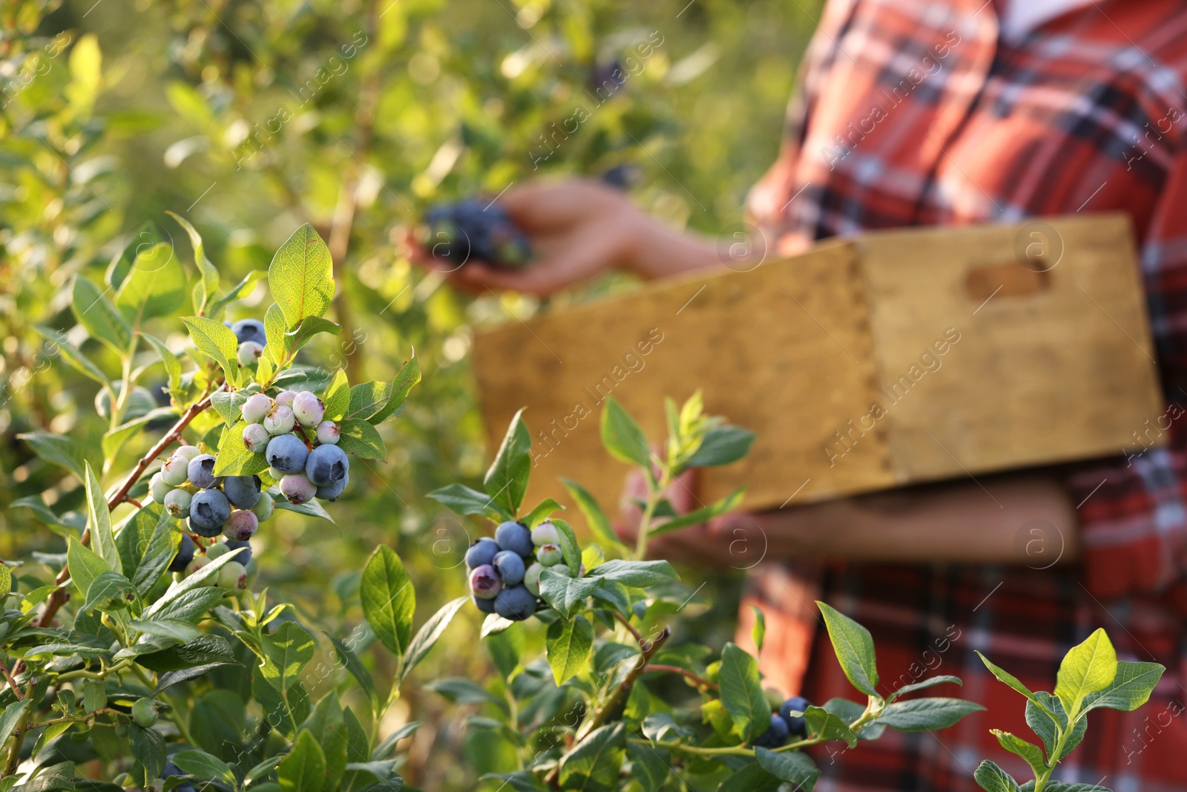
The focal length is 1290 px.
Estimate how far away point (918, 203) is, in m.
0.929
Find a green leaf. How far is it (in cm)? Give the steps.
Pixel: (101, 522)
Edges: (87, 463), (113, 571)
Span in the image = √((113 - 87)² + (571 - 463)²) = 111 px
Physical span ≈ 4.0 cm
Distance = focal length × physical span / span in the image = 1290 × 4.0 / 111 = 46.5 cm
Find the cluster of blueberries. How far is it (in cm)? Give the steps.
Pixel: (514, 568)
Edges: (474, 603), (556, 528)
Span in the image = √((556 - 474)² + (603 - 528)²) = 111 px
Physical span ≈ 4.3 cm
Distance = focal length × physical span / span in the image = 1290 × 4.3 / 111 = 50.0 cm
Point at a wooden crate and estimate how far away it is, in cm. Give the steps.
Pixel: (854, 361)
Edges: (484, 394), (1148, 332)
Span in the image = √((1148 - 484)² + (394 - 332)²) = 667 px
Physical span ≈ 39.2 cm
Distance = focal length × physical span / span in the image = 1290 × 39.2 / 667 = 75.8 cm
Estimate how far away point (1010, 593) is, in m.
0.870
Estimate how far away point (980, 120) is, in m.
0.910
